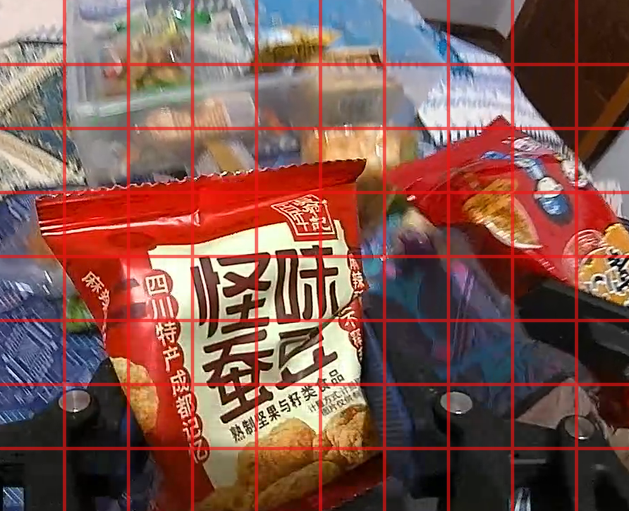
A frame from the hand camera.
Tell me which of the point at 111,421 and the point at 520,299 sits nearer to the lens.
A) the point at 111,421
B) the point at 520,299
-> A
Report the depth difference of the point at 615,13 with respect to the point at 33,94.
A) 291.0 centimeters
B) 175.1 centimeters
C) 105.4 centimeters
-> C
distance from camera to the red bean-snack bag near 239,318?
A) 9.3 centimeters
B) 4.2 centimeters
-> A
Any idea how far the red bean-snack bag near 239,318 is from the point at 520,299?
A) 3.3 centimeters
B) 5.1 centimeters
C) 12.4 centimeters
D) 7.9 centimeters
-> D
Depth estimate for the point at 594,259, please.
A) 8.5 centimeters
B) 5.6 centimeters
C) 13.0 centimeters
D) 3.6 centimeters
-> C
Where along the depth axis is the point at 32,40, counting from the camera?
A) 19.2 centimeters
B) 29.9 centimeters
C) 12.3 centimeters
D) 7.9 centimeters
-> B
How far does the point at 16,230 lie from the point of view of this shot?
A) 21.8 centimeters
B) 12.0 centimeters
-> A
